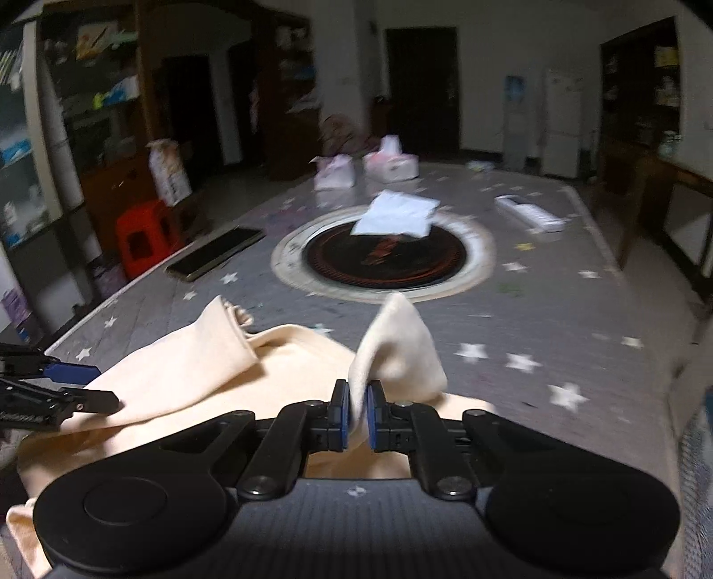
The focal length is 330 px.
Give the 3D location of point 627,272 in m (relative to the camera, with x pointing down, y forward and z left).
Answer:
(-0.233, 1.616, -1.774)

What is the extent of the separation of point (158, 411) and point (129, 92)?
2.513 metres

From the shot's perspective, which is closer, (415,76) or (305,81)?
(305,81)

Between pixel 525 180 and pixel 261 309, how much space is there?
778 mm

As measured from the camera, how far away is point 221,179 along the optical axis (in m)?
4.257

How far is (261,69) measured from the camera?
2.928m

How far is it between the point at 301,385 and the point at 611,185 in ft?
14.334

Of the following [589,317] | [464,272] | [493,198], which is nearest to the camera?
[589,317]

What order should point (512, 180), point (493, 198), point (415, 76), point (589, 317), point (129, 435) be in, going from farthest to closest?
point (415, 76), point (512, 180), point (493, 198), point (589, 317), point (129, 435)

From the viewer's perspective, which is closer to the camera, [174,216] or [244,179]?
[174,216]

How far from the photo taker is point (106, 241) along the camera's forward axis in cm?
161.0

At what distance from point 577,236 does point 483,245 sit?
20.1 cm

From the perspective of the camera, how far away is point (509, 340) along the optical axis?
284 mm

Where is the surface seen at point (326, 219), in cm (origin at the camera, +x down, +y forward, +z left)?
(-15.7, 57.0, 5.1)

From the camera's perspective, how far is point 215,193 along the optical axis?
362.9 cm

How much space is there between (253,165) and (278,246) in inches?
174.36

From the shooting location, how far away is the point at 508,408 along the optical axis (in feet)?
0.731

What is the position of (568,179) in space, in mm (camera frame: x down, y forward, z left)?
(-1689, 3447, -2785)

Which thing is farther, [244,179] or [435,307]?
[244,179]

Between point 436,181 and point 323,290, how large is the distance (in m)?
0.524

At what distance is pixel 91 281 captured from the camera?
1372 mm

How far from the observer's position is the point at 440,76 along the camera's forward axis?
3683mm

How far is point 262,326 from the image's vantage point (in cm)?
32.7
